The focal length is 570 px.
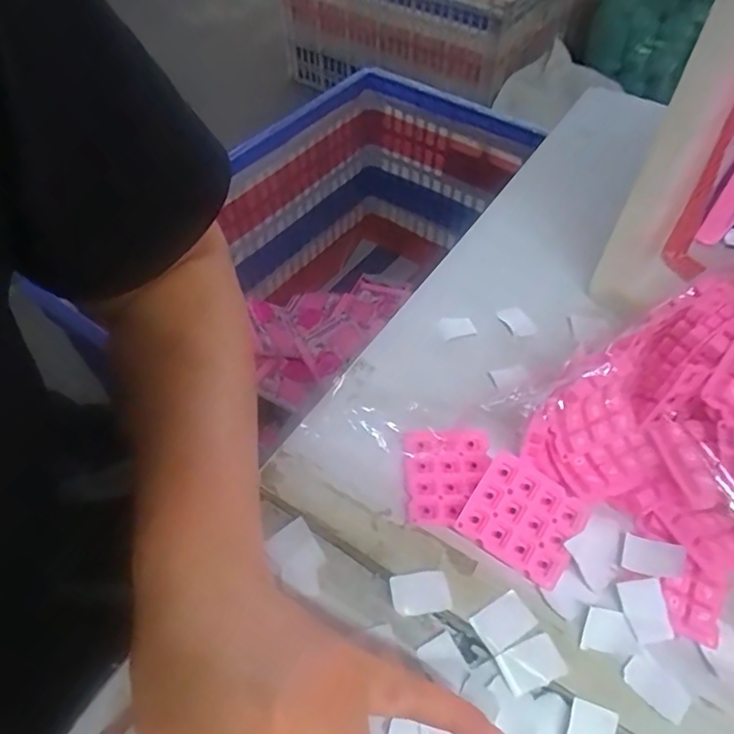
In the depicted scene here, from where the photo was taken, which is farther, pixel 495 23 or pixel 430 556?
pixel 495 23

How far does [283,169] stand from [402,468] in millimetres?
926

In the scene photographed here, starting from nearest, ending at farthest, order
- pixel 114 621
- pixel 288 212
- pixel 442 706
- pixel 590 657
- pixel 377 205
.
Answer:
pixel 442 706 < pixel 590 657 < pixel 114 621 < pixel 288 212 < pixel 377 205

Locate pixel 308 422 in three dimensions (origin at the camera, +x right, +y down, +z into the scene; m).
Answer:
(-0.036, 0.034, 0.353)

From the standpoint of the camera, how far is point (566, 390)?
0.963ft

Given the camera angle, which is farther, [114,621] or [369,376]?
[114,621]

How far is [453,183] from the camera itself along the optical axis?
3.963ft

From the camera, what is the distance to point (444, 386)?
380mm

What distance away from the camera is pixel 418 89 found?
1139 mm

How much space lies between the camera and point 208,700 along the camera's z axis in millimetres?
189

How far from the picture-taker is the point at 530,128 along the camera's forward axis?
3.381 feet

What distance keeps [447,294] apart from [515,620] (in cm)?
23.7

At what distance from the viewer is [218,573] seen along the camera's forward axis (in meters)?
0.23

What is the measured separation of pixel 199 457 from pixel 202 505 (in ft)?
0.08

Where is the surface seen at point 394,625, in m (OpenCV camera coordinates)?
(0.015, 0.138, 0.303)

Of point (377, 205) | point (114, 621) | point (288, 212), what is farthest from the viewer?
point (377, 205)

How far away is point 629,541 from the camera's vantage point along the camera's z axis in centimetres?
31.0

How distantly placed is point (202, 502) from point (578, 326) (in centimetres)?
30.4

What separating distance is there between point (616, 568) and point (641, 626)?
31 mm

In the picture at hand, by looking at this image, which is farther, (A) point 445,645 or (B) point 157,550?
(A) point 445,645

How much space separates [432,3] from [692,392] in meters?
1.43

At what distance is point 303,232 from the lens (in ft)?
4.28

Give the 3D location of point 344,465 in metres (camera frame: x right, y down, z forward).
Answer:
(-0.014, 0.059, 0.339)
